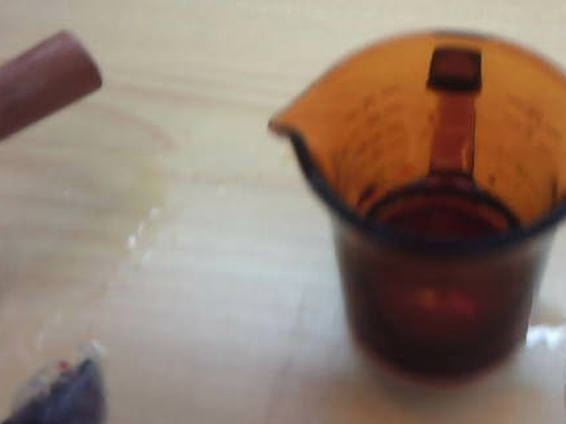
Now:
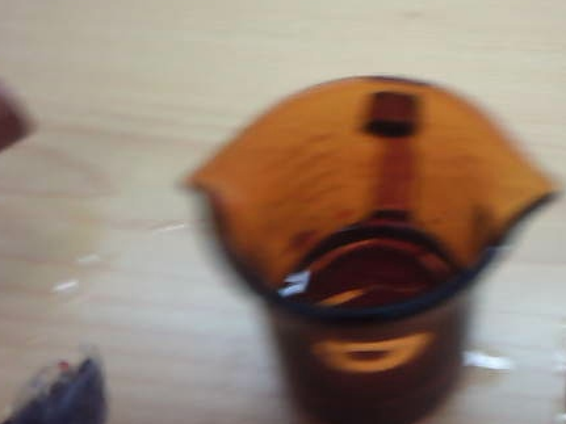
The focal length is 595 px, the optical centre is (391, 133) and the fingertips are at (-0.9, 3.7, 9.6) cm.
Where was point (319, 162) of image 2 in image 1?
[387, 115]
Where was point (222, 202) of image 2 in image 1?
[305, 145]
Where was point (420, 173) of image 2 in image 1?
[483, 131]
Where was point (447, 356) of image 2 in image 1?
[515, 306]
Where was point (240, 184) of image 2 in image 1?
[318, 130]
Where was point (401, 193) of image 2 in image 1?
[463, 150]
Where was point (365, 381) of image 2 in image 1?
[435, 325]
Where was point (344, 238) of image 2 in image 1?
[408, 193]
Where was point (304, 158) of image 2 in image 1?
[373, 110]
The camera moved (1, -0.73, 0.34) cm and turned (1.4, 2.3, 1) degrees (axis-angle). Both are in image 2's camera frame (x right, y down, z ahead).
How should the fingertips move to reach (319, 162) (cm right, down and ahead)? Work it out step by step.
In image 1: (387, 115)
Lens distortion: small
Corrected for the turn = (387, 115) rotated by (-1.4, -2.3, -1) degrees = (363, 130)
Shift in x = 363 - 319 = 44 px
Pixels from centre = 363 - 391 = -28 px
Depth = (focal length * move right - pixels from centre * move ahead) / shift = (595 * 1 - (-28) * 0.34) / 44 = (595 - (-9.52)) / 44 = 604.52 / 44 = 13.7 cm
Right of the camera = (x - centre x) * depth / focal length = (319 - 391) * 13.7 / 595 = -1.7 cm
Down from the camera = (y - centre y) * depth / focal length = (162 - 133) * 13.7 / 595 = 0.7 cm
Offset = (right, down, depth) - fingertips = (-1.7, 0.7, 13.7) - (-0.9, 3.7, 9.6) = (-0.8, -3.0, 4.1) cm
Would the fingertips close on that exact spot? no
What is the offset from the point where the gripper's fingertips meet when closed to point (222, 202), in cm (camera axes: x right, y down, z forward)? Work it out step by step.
In image 1: (305, 145)
Lens distortion: small
Corrected for the turn = (305, 145) rotated by (-1.4, -2.3, -1) degrees = (281, 161)
Shift in x = 281 - 222 = 59 px
Pixels from centre = 281 - 391 = -110 px
Depth = (focal length * move right - pixels from centre * move ahead) / shift = (595 * 1 - (-110) * 0.34) / 59 = (595 - (-37.4)) / 59 = 632.4 / 59 = 10.7 cm
Right of the camera = (x - centre x) * depth / focal length = (222 - 391) * 10.7 / 595 = -3.0 cm
Down from the camera = (y - centre y) * depth / focal length = (202 - 133) * 10.7 / 595 = 1.2 cm
Offset = (right, down, depth) - fingertips = (-3.0, 1.2, 10.7) - (-0.9, 3.7, 9.6) = (-2.1, -2.5, 1.1) cm
Would the fingertips close on that exact spot? no
